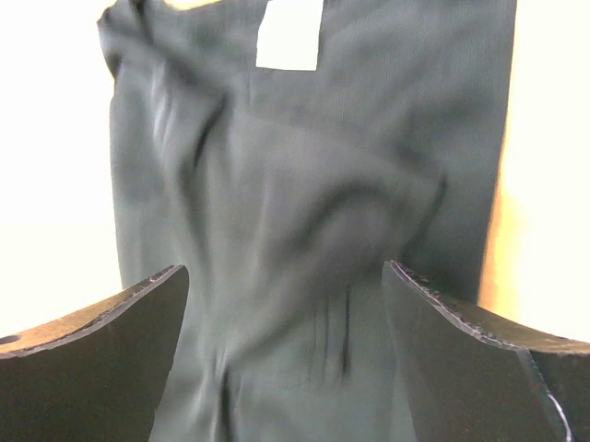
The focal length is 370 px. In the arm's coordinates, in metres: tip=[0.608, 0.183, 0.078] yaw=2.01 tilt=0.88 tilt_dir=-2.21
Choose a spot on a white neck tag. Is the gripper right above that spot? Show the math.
White neck tag: at (289, 32)
Spot straight below the gripper: (325, 253)
Offset right in the picture ≈ -0.015 m
Offset up in the picture ≈ 0.105 m
Picture right, in the arm's axes = (cos(yaw), sin(yaw)) = (cos(2.01), sin(2.01)) = (-0.425, 0.905)
Picture up, in the arm's axes = (-sin(yaw), cos(yaw)) = (-0.905, -0.425)
Move = offset right × picture right + offset up × picture up = -0.015 × (-0.425, 0.905) + 0.105 × (-0.905, -0.425) = (-0.089, -0.058) m
Goal = tip + move = (0.608, 0.183) + (-0.089, -0.058) = (0.519, 0.125) m
Distance to move = √((-0.089)² + (-0.058)²) = 0.106 m
Lined up (within 0.02 m)? 0.106 ≥ 0.02, so no
